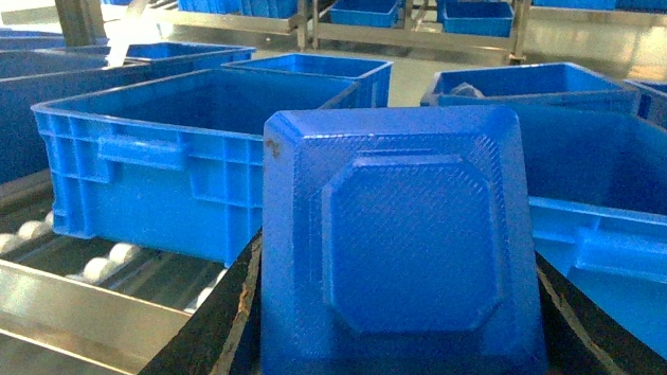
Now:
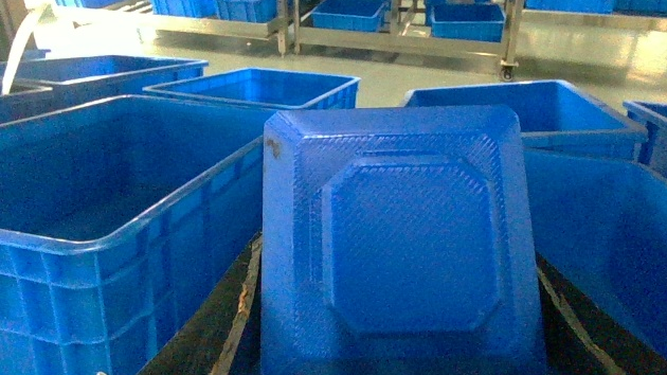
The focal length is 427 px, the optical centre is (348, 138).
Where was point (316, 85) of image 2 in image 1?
[352, 68]
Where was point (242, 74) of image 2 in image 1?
[289, 58]
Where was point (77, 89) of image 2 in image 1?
[163, 66]
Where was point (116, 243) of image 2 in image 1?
hidden
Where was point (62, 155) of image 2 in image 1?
[174, 112]
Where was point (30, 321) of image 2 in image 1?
[227, 192]
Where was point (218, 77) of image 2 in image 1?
[271, 60]
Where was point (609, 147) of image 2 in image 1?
[609, 105]
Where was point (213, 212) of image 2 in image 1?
hidden
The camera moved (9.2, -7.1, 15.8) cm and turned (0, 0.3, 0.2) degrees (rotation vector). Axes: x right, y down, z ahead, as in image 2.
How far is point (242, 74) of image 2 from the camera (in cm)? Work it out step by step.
Match in image 1: (289, 58)
Lens distortion: small
Without the rotation = (289, 58) rotated by (0, -0.3, -0.2) degrees = (286, 58)
Disparity in x = 286 - 242 = 44 px
Pixels from centre = 286 - 348 = -62 px
Depth = (focal length · move right - pixels from centre · move ahead) / disparity = (427 · 9.2 - (-62) · 15.8) / 44 = (3928.4 - (-979.6)) / 44 = 4908 / 44 = 111.5 cm
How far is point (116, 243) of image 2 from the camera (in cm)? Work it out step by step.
Match in image 1: hidden, so can't triangulate
Estimated depth ≈ 28.9 cm
